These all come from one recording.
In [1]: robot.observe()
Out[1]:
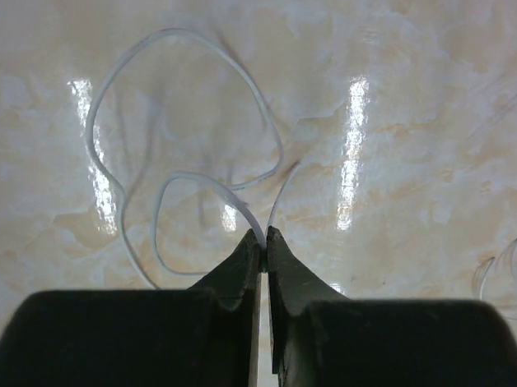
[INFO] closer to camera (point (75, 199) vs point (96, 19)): Point (96, 19).
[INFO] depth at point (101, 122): 6.6 inches.
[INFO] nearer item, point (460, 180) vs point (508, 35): Point (508, 35).
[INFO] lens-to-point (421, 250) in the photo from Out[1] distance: 8.5 inches.
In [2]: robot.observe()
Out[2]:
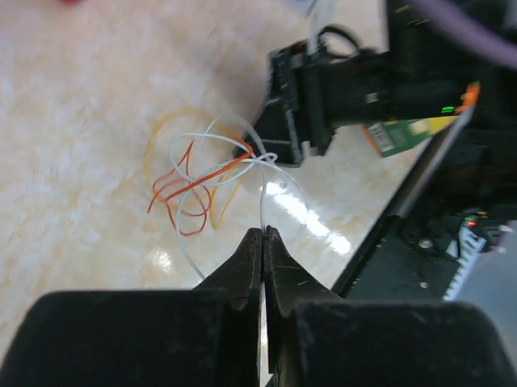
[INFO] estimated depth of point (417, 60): 8.3 inches.
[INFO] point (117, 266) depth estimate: 13.0 inches.
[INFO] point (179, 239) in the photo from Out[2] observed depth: 13.5 inches.
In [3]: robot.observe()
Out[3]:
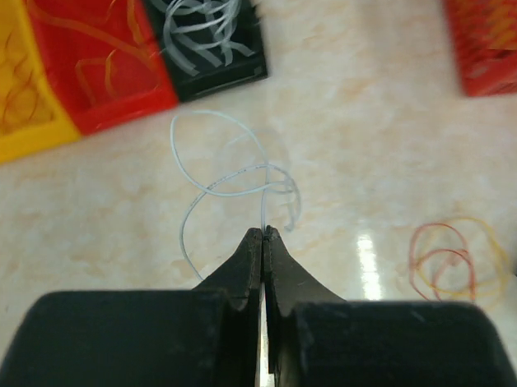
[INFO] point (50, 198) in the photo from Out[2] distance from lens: 12.7 inches.
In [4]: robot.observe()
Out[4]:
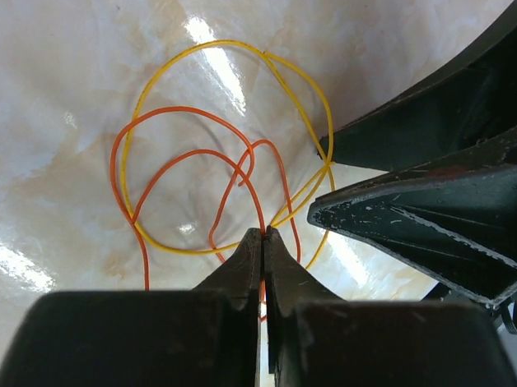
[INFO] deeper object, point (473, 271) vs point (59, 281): Point (59, 281).
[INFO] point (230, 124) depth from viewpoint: 6.1 inches.
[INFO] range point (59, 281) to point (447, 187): 6.4 inches.
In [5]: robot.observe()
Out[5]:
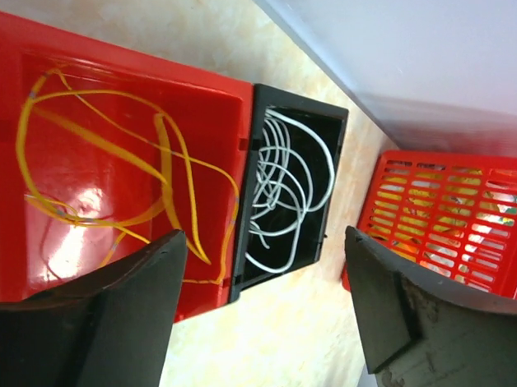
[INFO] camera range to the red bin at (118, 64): 4.8 inches.
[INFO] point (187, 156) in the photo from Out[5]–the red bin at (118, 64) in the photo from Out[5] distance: 3.4 inches.
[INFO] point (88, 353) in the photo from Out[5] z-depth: 2.7 inches.
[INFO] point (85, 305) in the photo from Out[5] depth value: 2.6 inches.
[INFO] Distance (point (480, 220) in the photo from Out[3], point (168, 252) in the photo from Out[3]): 15.8 inches.
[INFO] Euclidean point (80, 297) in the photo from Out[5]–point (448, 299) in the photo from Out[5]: 3.2 inches.
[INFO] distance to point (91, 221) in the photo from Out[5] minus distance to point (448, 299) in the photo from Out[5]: 5.4 inches.
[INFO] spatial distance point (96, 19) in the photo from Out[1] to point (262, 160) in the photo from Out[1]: 4.1 inches.
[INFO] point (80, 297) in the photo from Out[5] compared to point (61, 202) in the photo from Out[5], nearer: Point (80, 297) in the photo from Out[5].
